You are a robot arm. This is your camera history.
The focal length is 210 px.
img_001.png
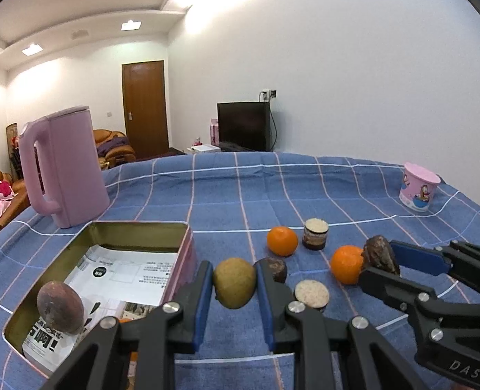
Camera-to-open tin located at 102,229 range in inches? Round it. about 9 in
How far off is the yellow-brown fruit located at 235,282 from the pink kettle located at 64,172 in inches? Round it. about 14 in
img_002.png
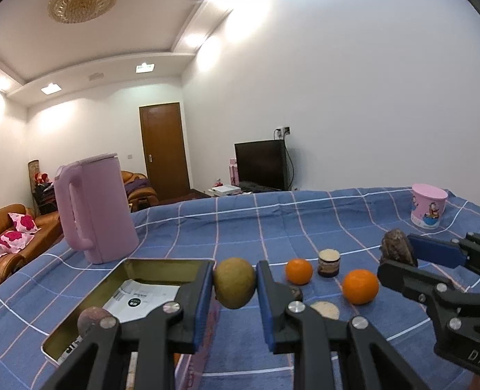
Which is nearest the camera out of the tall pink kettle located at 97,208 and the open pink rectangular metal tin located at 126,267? the open pink rectangular metal tin
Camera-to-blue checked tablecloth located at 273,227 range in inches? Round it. about 17 in
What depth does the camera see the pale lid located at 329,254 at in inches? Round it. about 11 in
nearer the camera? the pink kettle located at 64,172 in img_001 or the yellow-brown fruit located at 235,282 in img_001 the yellow-brown fruit
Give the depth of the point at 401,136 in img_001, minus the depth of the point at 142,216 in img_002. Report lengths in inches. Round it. 15 in
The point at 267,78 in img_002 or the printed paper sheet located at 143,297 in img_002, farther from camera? the point at 267,78 in img_002
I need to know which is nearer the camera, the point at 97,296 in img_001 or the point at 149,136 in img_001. the point at 97,296 in img_001
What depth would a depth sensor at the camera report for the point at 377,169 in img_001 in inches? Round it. about 17 in
